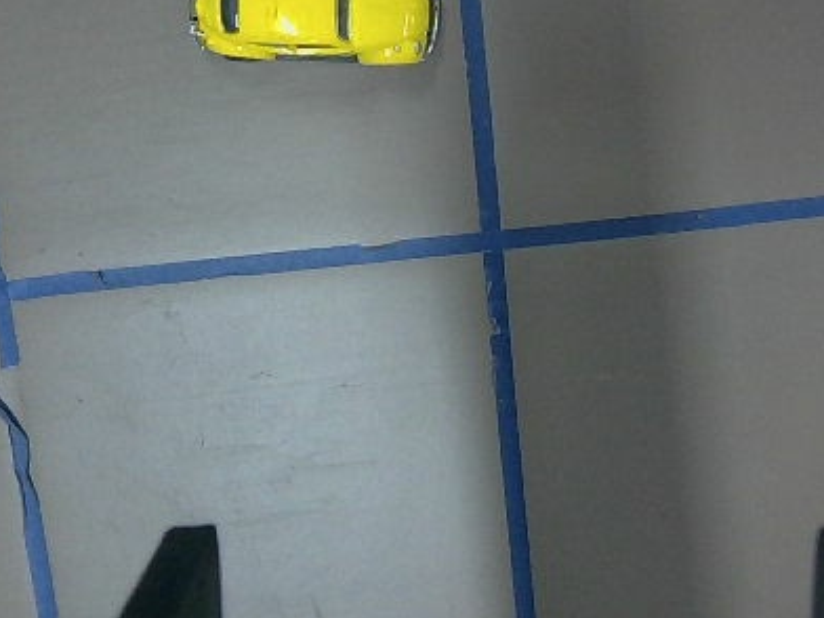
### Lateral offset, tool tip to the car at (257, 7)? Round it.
9cm to the left

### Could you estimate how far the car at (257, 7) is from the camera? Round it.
Around 43cm

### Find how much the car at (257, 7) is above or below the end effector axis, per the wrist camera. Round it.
11cm up

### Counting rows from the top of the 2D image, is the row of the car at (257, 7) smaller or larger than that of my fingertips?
Smaller

